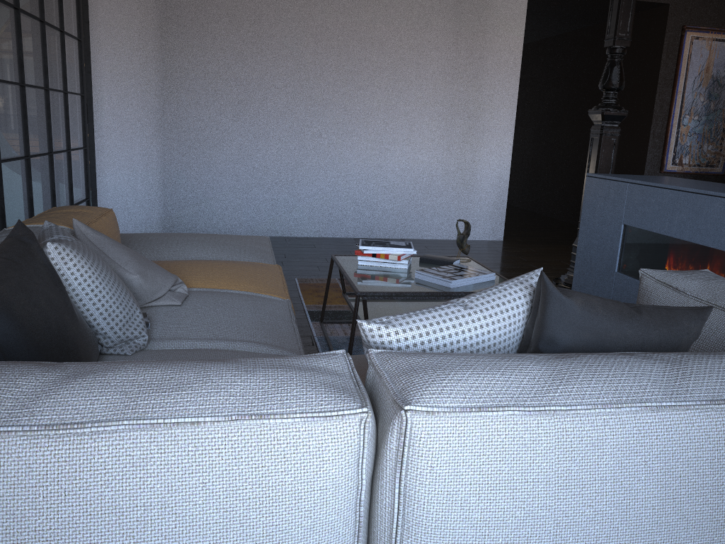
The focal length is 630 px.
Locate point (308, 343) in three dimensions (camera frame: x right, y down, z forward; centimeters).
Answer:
(-27, 34, 312)

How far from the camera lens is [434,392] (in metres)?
0.99

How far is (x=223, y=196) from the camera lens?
5889mm

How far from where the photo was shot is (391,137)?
605cm

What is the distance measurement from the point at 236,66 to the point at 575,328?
198 inches

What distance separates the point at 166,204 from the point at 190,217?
237 mm

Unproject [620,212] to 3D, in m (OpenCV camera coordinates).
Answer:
(1.58, -0.39, 3.84)

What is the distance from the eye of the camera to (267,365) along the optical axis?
1059mm

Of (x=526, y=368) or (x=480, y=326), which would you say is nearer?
(x=526, y=368)

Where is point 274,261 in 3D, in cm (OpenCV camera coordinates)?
(-47, -8, 337)

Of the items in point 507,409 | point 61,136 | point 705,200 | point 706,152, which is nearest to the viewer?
point 507,409

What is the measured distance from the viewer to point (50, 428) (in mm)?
873

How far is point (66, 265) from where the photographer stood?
5.45 ft

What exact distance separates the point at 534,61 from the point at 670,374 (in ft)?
29.1

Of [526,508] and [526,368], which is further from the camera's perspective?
[526,368]

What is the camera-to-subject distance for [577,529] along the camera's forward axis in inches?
40.0

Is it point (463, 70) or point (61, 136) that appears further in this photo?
point (463, 70)

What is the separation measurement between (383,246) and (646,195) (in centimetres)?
165

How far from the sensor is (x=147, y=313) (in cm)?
209

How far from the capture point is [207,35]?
18.2 feet

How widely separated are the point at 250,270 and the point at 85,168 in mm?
2457

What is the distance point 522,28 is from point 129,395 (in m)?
6.00

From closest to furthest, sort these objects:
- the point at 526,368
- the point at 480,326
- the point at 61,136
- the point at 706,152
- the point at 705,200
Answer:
the point at 526,368 → the point at 480,326 → the point at 705,200 → the point at 61,136 → the point at 706,152
